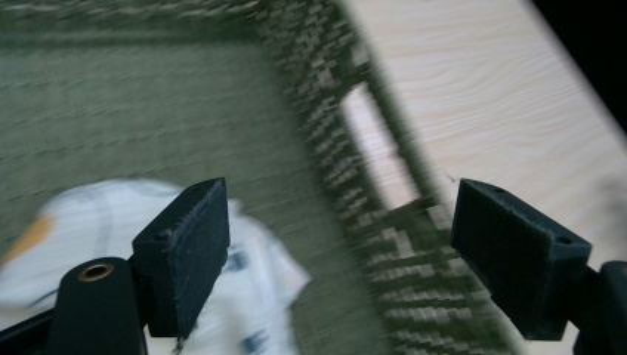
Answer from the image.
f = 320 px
As far as I can tell, the spot at pixel x=83, y=142 is 22 centimeters from the camera.
The 3D distance between the spot at pixel x=518, y=219 and the spot at pixel x=479, y=21 comes to 55 centimeters.
In this image, the depth of the spot at pixel x=550, y=265 is roughly 6 centimeters.
The spot at pixel x=148, y=46 sits 27 centimeters from the camera.
Seen from the camera, the spot at pixel x=407, y=67 lies at a depth of 39 centimeters.
Looking through the camera, the spot at pixel x=479, y=21 is about 51 centimeters away.
Taking depth into account, the spot at pixel x=85, y=101 and the spot at pixel x=407, y=67 are 33 centimeters apart.
